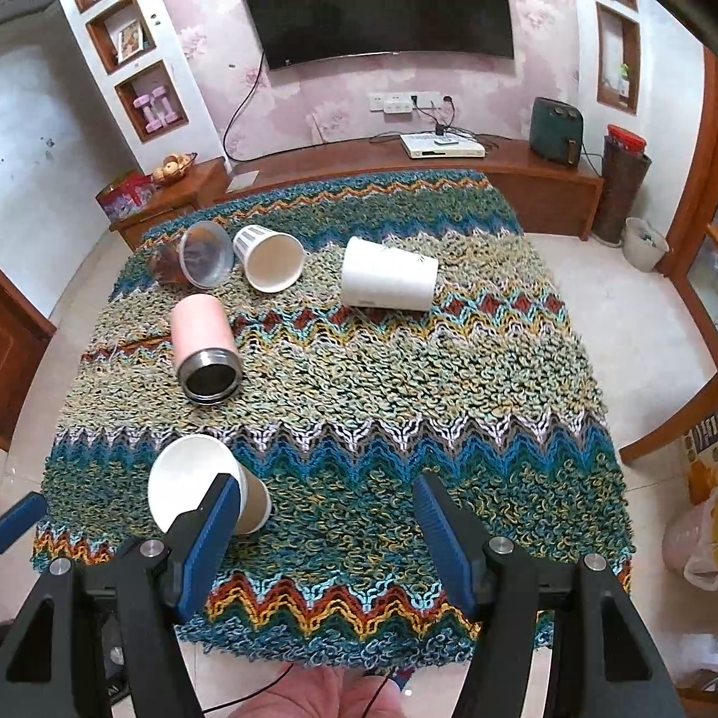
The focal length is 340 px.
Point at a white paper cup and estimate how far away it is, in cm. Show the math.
Pixel: (388, 278)
Endpoints: (341, 269), (435, 283)
Span in the image = √((435 - 341)² + (283 - 269)²) = 95 px
Real span ≈ 8.6 cm
Distance = focal length × real span / span in the image = 340 × 8.6 / 95 = 30.8 cm
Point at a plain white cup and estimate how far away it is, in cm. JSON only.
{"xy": [189, 464], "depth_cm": 21.6}
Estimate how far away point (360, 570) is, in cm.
23.0
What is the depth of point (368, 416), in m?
0.289
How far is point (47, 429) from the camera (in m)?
1.293
